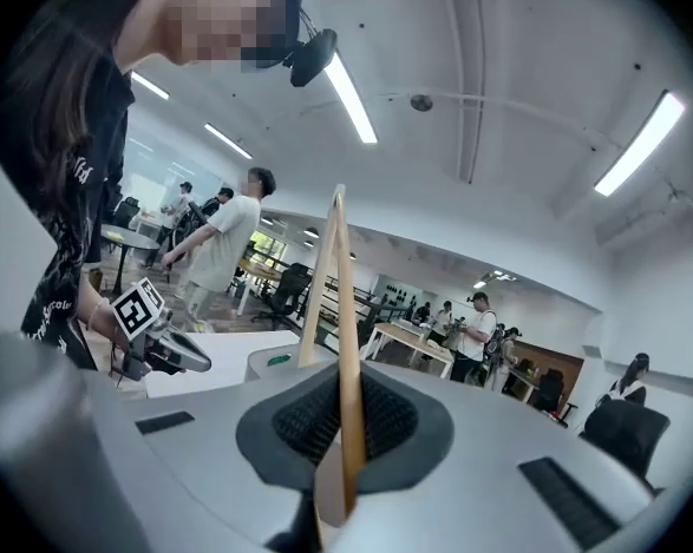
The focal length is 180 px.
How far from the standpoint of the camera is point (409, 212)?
296.8cm

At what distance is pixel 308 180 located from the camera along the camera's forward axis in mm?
4145

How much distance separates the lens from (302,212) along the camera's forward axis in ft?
13.188

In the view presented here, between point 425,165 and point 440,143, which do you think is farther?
point 425,165

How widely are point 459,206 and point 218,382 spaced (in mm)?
3512

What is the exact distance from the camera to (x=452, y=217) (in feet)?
8.634

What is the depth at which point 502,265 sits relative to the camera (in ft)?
7.139

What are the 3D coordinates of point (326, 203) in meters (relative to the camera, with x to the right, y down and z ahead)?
(-0.449, -1.626, 3.766)

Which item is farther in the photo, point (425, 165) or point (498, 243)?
point (425, 165)

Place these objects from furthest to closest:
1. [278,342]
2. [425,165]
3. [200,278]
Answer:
[425,165]
[200,278]
[278,342]

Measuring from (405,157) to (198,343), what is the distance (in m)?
3.921

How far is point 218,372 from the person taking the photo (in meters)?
0.508

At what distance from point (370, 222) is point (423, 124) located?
6.242 feet

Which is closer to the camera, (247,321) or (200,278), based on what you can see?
(200,278)

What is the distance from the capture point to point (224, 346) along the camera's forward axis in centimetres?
66.3

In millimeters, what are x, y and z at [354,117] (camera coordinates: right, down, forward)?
(90, -1831, 1630)

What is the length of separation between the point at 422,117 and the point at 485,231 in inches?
80.11

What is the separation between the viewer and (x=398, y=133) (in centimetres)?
249.5

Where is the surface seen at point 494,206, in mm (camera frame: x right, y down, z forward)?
(2453, -1150, 2333)

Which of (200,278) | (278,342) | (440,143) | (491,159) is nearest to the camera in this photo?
(278,342)

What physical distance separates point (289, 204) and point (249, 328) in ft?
10.455

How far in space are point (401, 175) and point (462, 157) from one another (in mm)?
1198

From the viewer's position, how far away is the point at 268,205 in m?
4.698
